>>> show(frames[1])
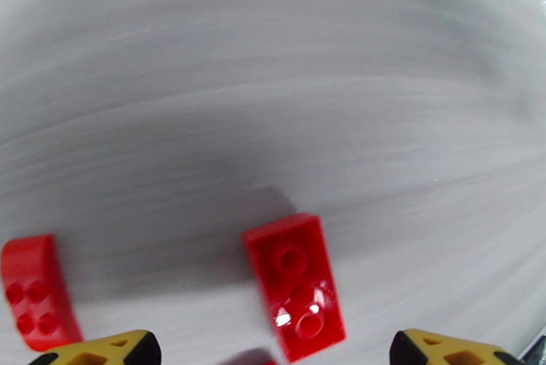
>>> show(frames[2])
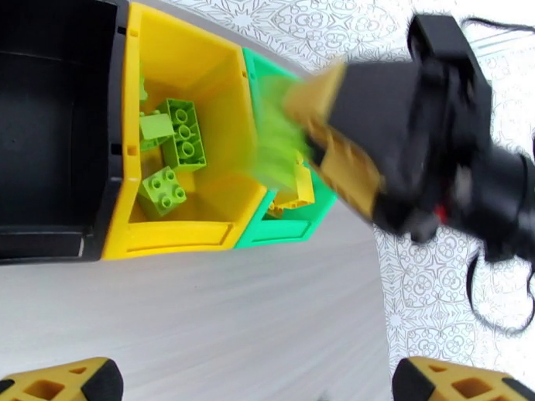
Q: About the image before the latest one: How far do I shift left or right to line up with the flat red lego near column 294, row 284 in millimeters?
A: 10 to the right
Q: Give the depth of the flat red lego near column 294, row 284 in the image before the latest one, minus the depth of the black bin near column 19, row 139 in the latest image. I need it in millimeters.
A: -58
